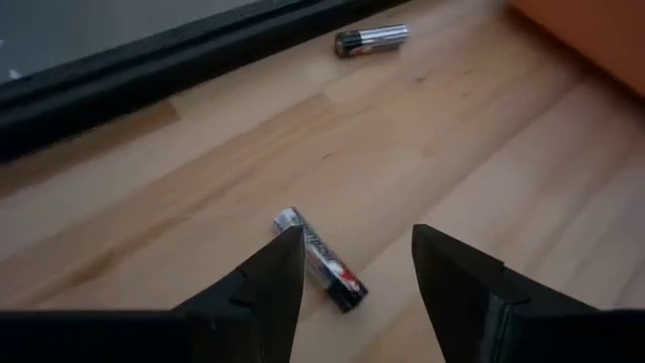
**camera to the point at (85, 288) distance pls
Tell me briefly.**
Close to 0.127 m.

**camera to the point at (138, 199) distance pls
Tell me briefly.**
Close to 0.147 m.

**camera to the point at (93, 228) distance pls
Tell me briefly.**
Close to 0.138 m.

**camera to the point at (242, 53) distance pls
Tell me briefly.**
Close to 0.188 m.

**camera to the point at (512, 212) distance pls
Tell me briefly.**
Close to 0.177 m.

**camera to the point at (59, 110) distance pls
Tell me briefly.**
Close to 0.145 m.

